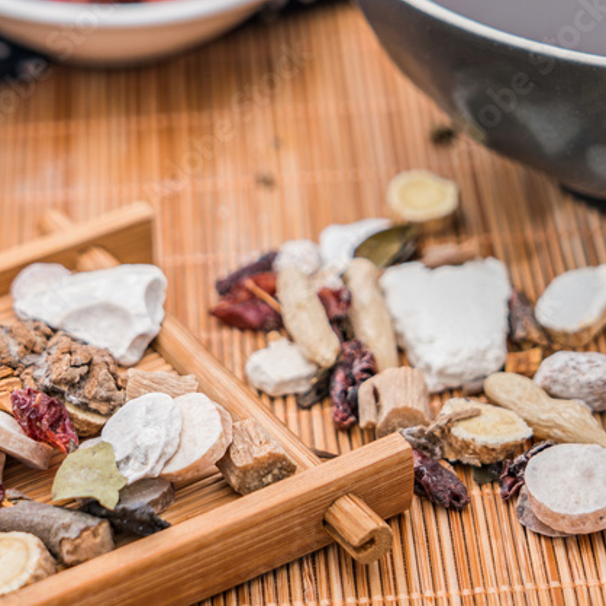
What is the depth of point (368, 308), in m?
0.725
